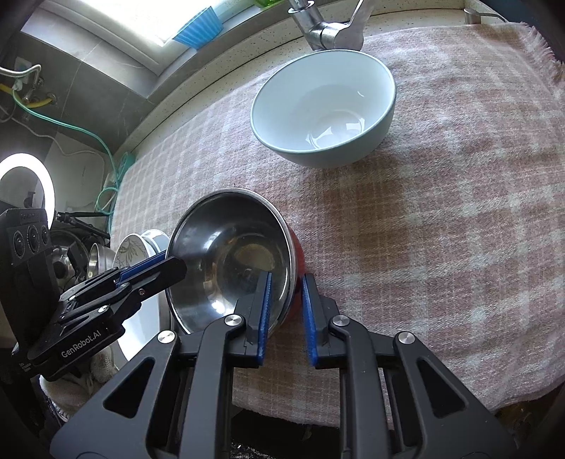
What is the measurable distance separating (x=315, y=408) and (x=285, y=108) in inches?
10.25

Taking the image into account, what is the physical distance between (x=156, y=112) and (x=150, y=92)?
6.1 cm

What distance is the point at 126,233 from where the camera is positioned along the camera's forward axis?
371mm

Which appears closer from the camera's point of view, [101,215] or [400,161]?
[400,161]

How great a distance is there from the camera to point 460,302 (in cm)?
10.7

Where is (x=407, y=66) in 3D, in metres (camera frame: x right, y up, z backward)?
(0.133, 0.167, -0.159)

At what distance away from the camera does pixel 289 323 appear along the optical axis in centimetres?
16.6

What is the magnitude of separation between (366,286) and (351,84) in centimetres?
15.8

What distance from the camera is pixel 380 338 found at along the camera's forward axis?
0.235 feet

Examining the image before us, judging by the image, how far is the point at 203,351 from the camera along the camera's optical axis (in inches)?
2.36

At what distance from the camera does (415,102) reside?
15.0 centimetres

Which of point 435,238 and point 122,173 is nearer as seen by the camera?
point 435,238

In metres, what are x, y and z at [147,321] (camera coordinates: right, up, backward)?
(-0.195, -0.141, -0.244)

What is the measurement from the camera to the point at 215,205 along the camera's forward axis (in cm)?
15.9

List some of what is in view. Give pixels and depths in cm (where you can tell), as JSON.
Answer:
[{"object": "pale blue bowl", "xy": [325, 105], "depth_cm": 16.9}, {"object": "pink checked cloth", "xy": [441, 211], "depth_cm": 12.8}, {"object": "tap", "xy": [328, 28]}]

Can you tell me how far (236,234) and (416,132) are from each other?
0.573ft

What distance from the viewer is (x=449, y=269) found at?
11.7 centimetres

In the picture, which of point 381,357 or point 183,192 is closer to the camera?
point 381,357
